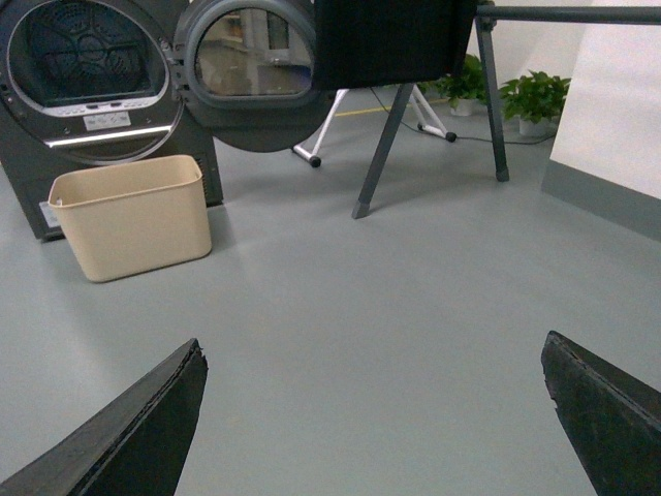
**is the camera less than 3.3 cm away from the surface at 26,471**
No

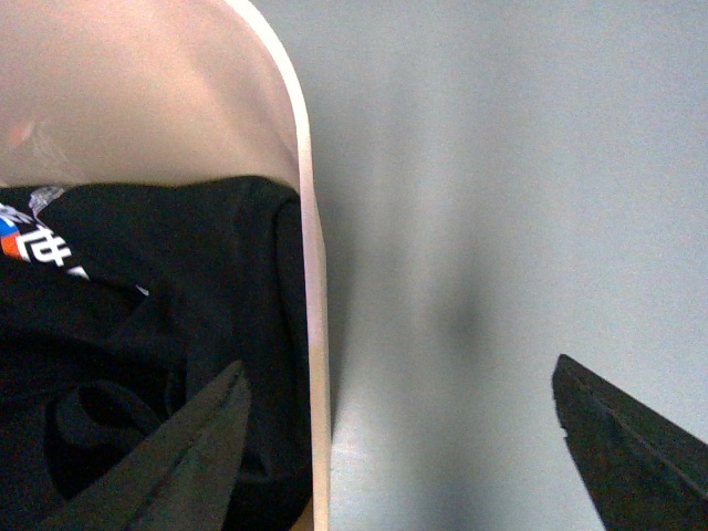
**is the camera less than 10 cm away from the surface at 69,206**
No

